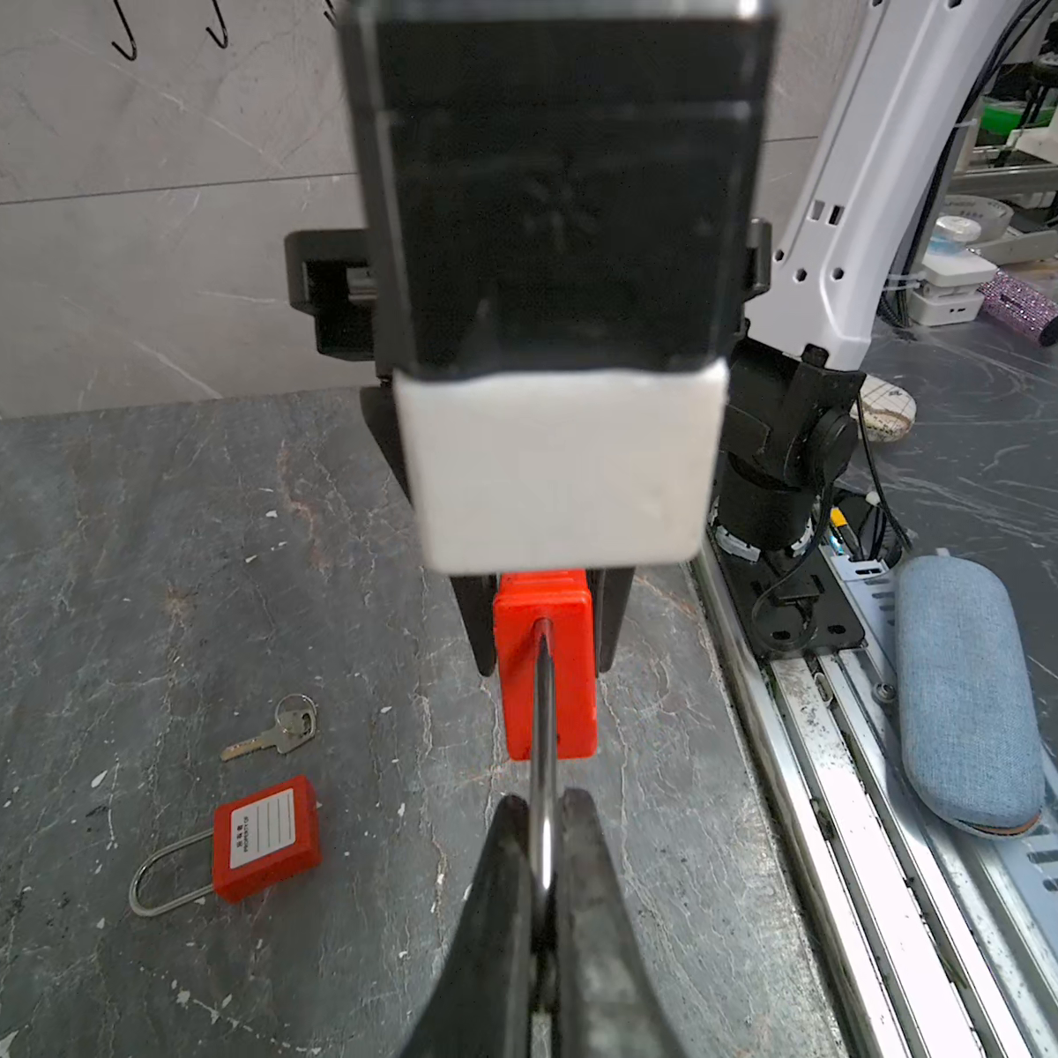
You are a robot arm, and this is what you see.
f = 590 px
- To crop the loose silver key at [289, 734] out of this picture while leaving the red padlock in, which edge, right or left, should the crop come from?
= left
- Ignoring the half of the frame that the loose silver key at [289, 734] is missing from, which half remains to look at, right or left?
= left
